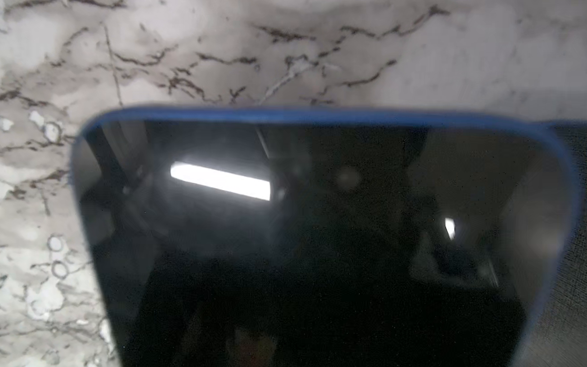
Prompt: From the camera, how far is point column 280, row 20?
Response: 8.3 cm

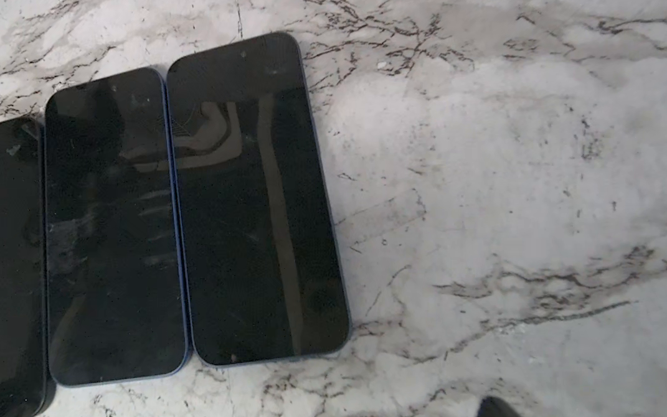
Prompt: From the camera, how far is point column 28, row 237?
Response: 18.6 cm

